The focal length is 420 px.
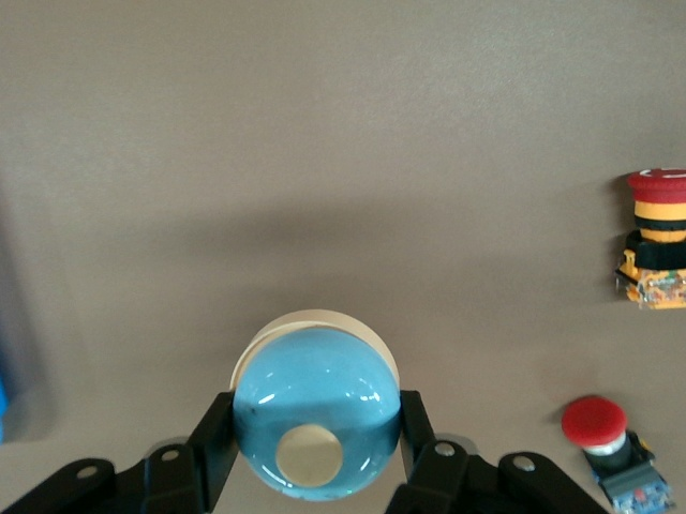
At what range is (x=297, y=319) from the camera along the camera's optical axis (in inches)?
5.84

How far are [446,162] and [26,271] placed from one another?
31.0cm

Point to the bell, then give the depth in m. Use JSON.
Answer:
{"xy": [317, 412], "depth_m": 0.120}

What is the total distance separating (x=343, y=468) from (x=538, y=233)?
0.199 meters

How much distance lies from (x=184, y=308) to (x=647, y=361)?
31.8 centimetres

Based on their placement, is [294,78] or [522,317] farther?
[522,317]

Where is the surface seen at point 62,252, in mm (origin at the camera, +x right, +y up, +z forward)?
(-204, 5, 297)

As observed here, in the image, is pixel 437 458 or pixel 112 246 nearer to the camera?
pixel 437 458

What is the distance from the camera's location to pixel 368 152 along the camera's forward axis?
0.845ft

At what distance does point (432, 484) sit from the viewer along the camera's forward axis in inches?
3.77

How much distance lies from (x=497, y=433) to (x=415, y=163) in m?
0.200

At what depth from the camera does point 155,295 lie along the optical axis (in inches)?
11.70

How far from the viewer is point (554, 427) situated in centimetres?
29.1

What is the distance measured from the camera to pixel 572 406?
0.280 metres

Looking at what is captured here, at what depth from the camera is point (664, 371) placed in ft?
0.893

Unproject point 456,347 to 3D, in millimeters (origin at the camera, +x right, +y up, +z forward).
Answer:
(76, -61, 283)

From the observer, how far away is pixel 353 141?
0.844 feet
